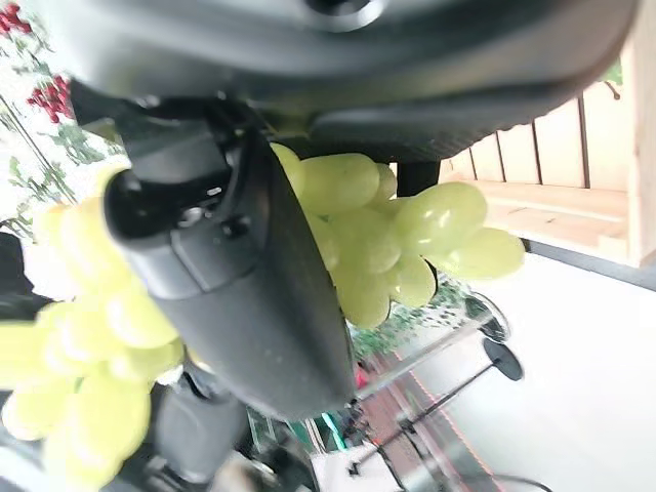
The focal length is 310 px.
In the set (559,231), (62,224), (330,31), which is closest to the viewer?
(330,31)

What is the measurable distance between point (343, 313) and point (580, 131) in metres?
0.454

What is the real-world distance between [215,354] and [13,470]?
0.180 meters

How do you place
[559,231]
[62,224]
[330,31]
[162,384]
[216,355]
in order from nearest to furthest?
[330,31]
[216,355]
[62,224]
[162,384]
[559,231]

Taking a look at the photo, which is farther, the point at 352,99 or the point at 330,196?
the point at 330,196

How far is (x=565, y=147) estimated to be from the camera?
411mm

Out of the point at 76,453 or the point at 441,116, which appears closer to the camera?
the point at 441,116

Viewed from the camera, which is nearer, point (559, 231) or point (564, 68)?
point (564, 68)

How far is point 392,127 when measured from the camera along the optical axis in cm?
6.5

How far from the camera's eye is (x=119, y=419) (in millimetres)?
98

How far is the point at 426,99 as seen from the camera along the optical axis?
5.6 centimetres

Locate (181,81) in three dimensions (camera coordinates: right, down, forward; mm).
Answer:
(-23, -27, 49)

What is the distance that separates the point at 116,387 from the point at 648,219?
41.2 cm

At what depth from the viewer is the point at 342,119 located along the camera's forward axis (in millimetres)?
62

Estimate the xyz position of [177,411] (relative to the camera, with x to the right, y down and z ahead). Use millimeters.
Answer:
(-78, 83, 162)

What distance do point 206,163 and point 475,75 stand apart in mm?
48

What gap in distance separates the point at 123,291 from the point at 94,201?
27 millimetres

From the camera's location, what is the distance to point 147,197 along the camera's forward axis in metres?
0.057

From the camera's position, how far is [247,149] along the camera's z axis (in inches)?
2.24

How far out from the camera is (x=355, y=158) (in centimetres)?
9.2

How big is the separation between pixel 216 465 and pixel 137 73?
196 mm

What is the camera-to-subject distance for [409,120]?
6.2 cm

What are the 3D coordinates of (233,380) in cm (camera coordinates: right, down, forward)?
(-2.2, 3.0, 7.4)
